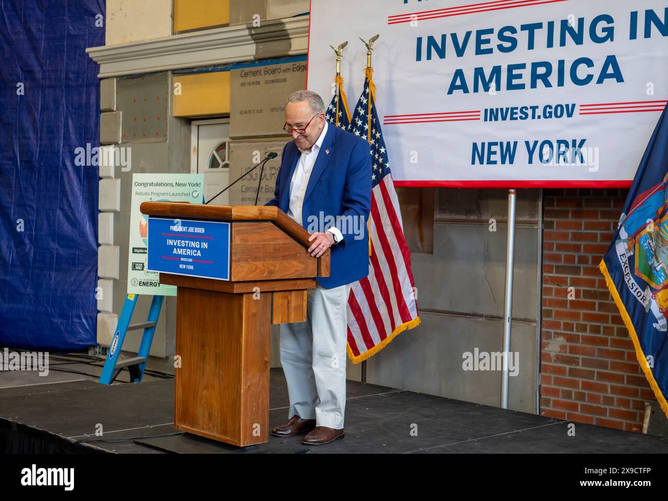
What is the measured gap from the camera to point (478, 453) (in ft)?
10.7

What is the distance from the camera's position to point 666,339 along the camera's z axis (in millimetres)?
3639

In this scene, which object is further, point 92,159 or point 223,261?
point 92,159

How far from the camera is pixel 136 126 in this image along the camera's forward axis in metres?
7.05

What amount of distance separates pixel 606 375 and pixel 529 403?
470 millimetres

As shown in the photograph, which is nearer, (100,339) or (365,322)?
(365,322)

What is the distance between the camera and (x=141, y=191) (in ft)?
17.4

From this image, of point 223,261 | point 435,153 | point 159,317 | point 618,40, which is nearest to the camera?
point 223,261

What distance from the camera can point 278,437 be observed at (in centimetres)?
341

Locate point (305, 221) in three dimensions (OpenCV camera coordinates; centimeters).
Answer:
(-12, -12, 338)

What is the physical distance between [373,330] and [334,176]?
5.38 ft

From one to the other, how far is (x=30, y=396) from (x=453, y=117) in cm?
285

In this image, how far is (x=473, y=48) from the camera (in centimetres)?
431

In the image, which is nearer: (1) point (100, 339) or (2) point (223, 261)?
(2) point (223, 261)

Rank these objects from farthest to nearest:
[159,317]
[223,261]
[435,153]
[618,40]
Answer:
[159,317]
[435,153]
[618,40]
[223,261]

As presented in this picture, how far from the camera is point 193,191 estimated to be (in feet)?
16.7

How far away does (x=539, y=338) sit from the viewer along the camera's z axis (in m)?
4.44

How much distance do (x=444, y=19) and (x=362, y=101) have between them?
674 millimetres

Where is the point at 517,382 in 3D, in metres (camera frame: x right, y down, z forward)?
(1.05, 0.75, 4.49)

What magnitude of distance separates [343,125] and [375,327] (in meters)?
1.25

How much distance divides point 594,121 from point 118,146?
463cm

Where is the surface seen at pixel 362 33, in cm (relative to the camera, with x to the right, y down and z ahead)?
(18, -134, 486)

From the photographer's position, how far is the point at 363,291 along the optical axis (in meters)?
4.78
